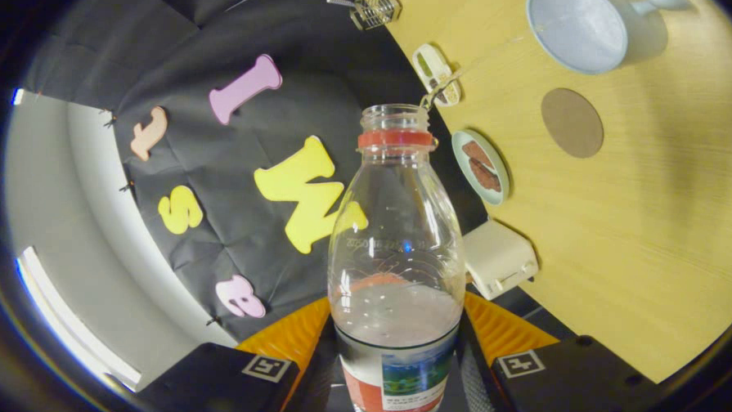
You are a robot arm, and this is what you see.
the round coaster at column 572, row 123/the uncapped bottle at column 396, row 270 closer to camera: the uncapped bottle
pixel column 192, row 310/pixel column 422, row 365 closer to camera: pixel column 422, row 365
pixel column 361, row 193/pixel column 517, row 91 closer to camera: pixel column 361, row 193
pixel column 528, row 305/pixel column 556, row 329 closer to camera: pixel column 556, row 329
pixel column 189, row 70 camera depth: 767 mm
